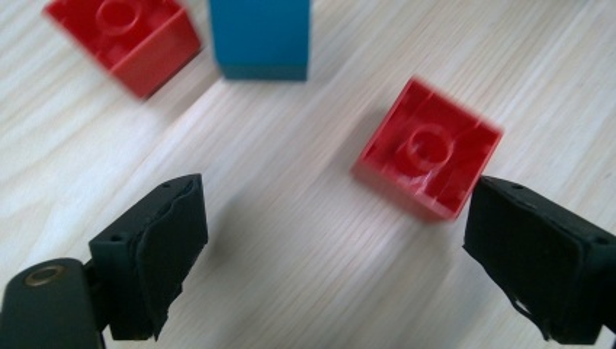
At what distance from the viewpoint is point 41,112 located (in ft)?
0.375

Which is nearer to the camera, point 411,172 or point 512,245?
point 512,245

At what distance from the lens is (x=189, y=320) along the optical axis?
3.99 inches

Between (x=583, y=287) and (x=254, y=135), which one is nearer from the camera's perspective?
(x=583, y=287)

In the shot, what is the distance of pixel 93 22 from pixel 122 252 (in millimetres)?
86

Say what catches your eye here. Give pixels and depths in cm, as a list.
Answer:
- red brick [427,156]: 9.9 cm

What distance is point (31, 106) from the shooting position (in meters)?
0.115

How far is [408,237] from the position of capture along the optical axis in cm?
10.8

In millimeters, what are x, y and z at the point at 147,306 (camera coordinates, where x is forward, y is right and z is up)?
(62, -32, -26)

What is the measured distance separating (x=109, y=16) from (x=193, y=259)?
82 mm

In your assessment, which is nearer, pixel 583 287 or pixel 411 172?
pixel 583 287

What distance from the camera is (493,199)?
80 mm

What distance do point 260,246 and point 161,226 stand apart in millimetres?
44

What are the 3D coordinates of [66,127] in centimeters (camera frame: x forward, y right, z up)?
(11.3, -8.8, 1.7)

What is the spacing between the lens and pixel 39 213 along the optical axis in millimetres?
107

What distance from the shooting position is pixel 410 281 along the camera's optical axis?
0.345ft

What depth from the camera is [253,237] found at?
0.351ft

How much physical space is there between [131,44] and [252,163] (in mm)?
54
